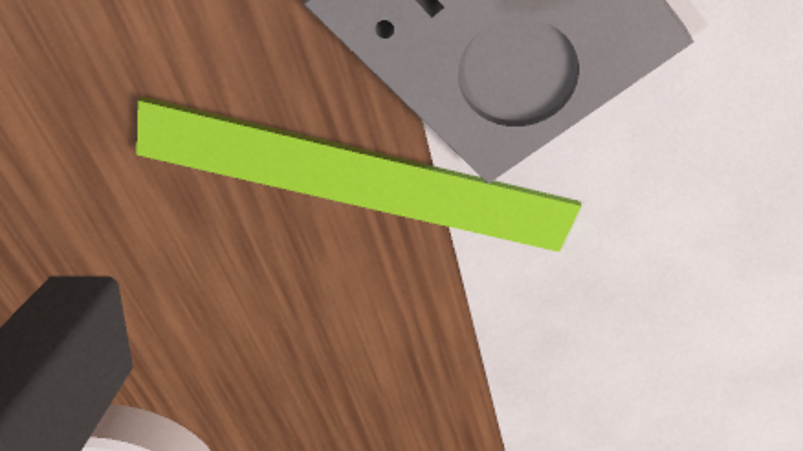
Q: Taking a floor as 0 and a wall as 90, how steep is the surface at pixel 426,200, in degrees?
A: About 0 deg.
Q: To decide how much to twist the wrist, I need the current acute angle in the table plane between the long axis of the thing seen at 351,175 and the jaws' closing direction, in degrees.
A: About 14 deg.
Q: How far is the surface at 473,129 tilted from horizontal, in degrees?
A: About 0 deg.
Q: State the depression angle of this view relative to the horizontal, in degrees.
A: About 52 deg.
